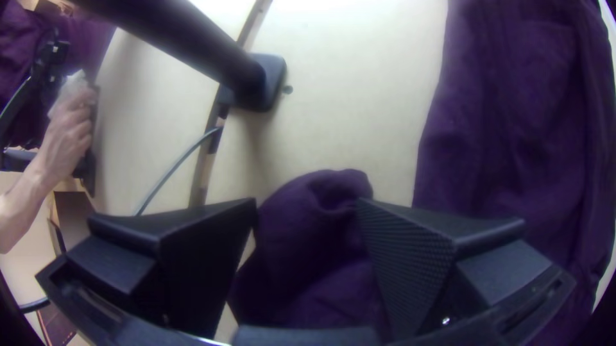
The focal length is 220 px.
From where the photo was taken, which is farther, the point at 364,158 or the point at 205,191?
the point at 205,191

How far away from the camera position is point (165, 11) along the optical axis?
2.48 inches

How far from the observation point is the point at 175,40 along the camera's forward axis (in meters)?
0.078

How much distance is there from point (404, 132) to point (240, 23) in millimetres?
170

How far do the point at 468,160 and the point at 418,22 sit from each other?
11.1 cm

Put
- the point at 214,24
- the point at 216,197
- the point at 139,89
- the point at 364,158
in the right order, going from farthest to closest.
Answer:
1. the point at 139,89
2. the point at 216,197
3. the point at 364,158
4. the point at 214,24

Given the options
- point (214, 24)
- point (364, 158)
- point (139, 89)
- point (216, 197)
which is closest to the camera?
point (214, 24)

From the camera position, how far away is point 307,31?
0.515 ft

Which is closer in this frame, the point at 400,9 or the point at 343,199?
the point at 343,199

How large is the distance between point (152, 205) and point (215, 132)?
12.0 centimetres

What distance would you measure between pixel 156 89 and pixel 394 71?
0.241 m

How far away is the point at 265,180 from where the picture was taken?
0.505 ft

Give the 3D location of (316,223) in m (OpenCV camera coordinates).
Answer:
(0.004, 0.039, 0.108)

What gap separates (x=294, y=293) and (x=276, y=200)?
62 millimetres

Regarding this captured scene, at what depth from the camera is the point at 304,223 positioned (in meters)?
0.107

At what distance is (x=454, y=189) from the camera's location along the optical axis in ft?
0.331

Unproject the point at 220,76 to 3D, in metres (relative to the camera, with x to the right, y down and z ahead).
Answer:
(-0.054, -0.043, 0.122)

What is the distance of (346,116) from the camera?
144 millimetres

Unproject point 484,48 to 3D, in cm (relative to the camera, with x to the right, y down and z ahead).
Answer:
(12.0, -6.8, 10.3)

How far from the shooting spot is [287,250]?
0.353ft

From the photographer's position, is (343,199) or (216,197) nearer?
(343,199)

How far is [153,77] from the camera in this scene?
0.675 feet
